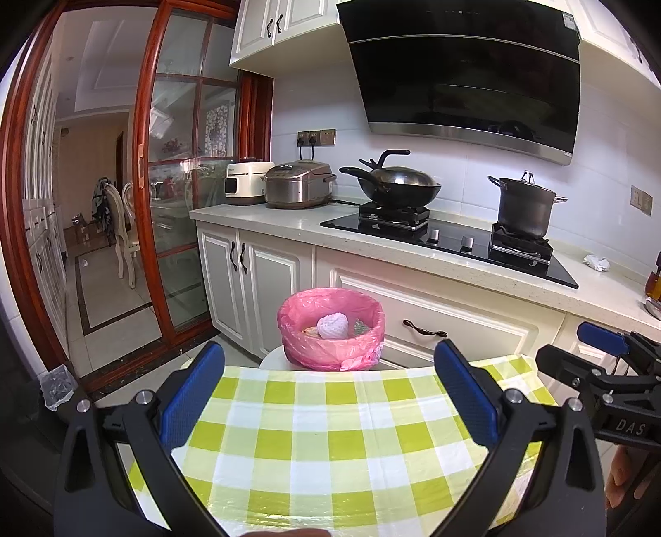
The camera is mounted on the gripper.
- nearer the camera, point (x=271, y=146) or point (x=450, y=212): Point (x=450, y=212)
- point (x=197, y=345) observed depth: 55 in
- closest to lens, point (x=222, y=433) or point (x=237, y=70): Point (x=222, y=433)
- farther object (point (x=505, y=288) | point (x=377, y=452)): Point (x=505, y=288)
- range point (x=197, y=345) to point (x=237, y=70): 70 in
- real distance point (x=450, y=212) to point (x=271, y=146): 45 in
